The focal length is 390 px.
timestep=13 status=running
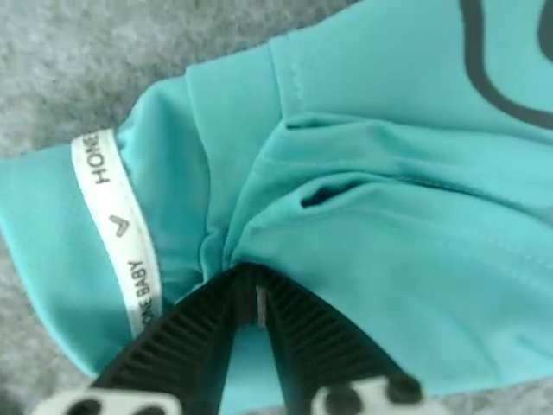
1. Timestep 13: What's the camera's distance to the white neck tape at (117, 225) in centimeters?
10.2
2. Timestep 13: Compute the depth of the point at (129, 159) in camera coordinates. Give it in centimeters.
9.8
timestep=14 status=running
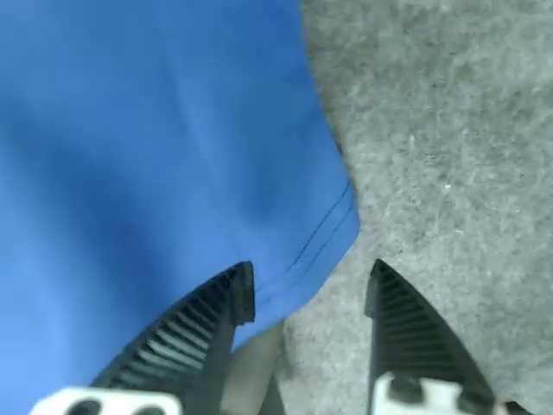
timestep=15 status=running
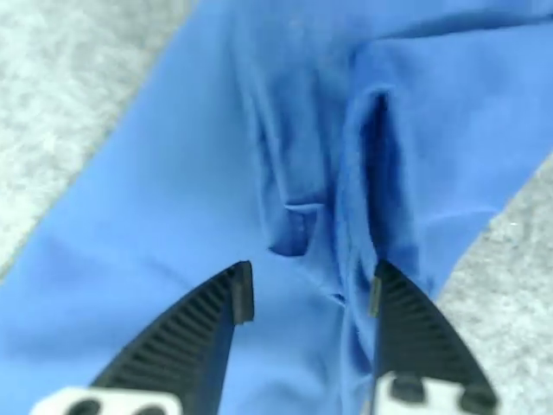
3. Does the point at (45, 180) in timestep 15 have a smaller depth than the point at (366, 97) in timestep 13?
No
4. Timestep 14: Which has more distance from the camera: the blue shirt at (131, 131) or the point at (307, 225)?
point at (307, 225)
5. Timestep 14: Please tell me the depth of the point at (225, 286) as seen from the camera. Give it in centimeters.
12.1
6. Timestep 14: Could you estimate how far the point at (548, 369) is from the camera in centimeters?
20.5
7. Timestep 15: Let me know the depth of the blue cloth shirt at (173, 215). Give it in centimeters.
15.1
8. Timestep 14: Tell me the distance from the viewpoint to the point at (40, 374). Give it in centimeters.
11.4
